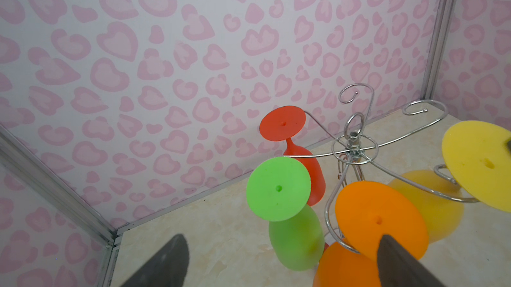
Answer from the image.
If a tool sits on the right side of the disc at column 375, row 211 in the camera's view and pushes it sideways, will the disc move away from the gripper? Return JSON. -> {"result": "no"}
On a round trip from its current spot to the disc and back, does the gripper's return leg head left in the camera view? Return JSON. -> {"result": "yes"}
